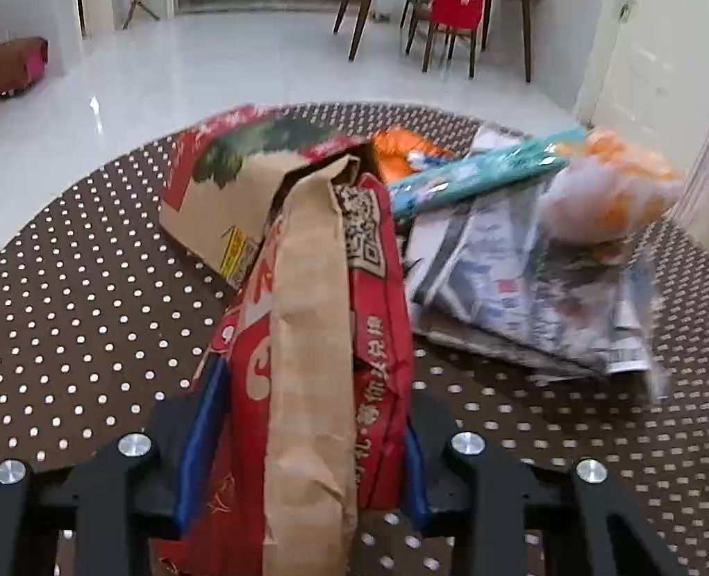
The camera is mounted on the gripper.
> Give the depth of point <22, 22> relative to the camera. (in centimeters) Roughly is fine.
The depth is 185 centimeters.
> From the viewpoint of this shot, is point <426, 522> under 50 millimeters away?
no
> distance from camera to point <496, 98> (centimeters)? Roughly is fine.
Roughly 253 centimeters.
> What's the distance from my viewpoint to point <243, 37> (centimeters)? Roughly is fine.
The camera is 291 centimeters from point <243, 37>.
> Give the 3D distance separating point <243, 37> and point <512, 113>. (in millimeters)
About 2150 millimeters apart.
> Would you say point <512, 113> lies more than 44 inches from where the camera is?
yes
